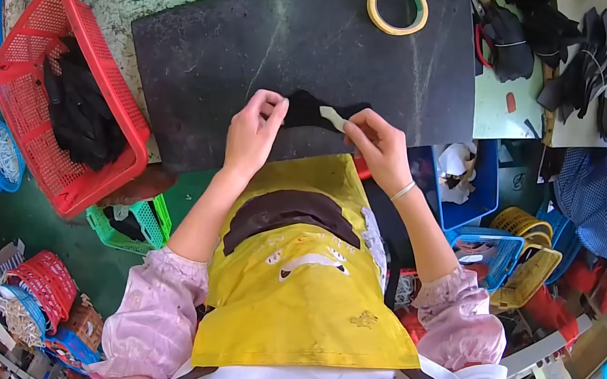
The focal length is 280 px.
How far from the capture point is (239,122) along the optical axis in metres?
0.360

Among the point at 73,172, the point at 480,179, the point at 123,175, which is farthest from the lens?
the point at 480,179

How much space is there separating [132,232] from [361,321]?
53.56 inches

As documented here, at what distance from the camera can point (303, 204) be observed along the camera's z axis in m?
0.470

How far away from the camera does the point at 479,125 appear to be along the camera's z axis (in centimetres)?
49.5

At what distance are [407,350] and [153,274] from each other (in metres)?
0.278

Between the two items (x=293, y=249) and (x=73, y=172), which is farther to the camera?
(x=73, y=172)

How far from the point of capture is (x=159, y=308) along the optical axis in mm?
253

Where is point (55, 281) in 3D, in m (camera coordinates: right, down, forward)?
(-2.019, 0.791, 1.567)

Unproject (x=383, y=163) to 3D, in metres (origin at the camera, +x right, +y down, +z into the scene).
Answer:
(0.105, -0.033, 0.362)

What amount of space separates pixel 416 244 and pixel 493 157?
0.734 m

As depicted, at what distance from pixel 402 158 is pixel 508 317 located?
7.266 ft

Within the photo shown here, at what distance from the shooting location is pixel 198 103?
1.426 ft

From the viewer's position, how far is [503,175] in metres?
1.445

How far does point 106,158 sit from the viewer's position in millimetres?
455

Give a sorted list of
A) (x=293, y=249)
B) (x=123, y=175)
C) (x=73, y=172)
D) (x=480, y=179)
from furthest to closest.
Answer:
(x=480, y=179)
(x=73, y=172)
(x=123, y=175)
(x=293, y=249)

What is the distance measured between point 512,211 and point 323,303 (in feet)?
5.884

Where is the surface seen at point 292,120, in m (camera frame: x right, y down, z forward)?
(-0.018, -0.112, 0.456)

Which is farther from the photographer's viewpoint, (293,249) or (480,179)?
(480,179)

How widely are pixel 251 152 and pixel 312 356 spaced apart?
250 millimetres

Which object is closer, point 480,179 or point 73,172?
point 73,172

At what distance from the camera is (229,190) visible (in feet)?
1.141

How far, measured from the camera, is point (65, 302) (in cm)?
163.7
